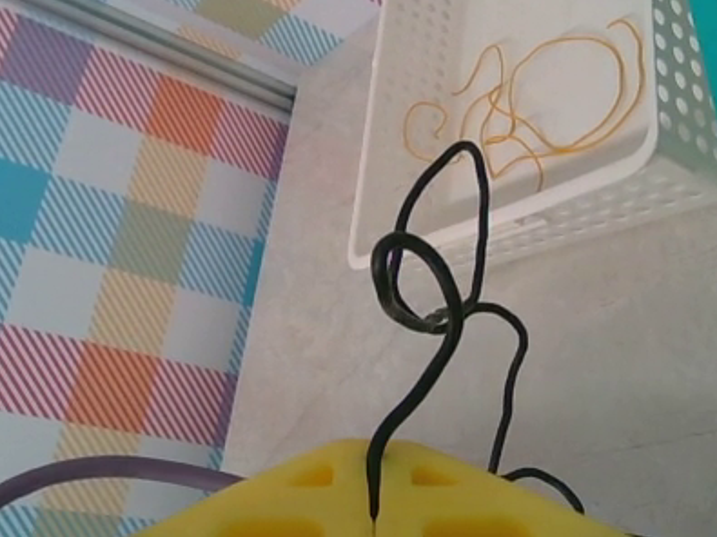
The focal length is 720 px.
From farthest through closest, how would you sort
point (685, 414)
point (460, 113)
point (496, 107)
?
point (460, 113) → point (496, 107) → point (685, 414)

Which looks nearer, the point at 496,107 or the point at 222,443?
the point at 496,107

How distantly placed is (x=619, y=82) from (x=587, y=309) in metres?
0.143

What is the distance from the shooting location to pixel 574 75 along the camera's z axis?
0.474 meters

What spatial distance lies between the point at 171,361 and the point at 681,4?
677 mm

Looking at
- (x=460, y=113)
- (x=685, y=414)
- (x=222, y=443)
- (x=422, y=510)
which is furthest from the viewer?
(x=222, y=443)

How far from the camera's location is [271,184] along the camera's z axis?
0.961 m

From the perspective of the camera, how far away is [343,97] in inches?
31.07

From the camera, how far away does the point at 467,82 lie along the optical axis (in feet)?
1.903

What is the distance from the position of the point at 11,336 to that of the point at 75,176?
19.1 centimetres

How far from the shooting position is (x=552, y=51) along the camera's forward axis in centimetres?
49.9

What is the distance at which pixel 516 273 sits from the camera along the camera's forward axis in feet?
1.573

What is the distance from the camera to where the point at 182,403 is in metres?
0.850

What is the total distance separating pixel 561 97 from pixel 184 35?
0.563 meters

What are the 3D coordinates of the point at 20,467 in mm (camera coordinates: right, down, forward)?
(-345, 202, 746)

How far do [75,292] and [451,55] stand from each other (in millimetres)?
491

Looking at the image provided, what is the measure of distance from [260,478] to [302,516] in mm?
10

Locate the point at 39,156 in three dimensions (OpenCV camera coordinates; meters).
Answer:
(-0.362, -0.127, 0.799)

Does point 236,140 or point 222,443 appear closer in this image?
point 222,443

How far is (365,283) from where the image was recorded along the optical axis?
64.1 centimetres

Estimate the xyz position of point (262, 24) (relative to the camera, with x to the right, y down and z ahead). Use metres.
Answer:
(-0.114, -0.291, 0.827)

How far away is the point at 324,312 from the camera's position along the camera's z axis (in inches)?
27.21

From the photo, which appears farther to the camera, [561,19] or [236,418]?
[236,418]
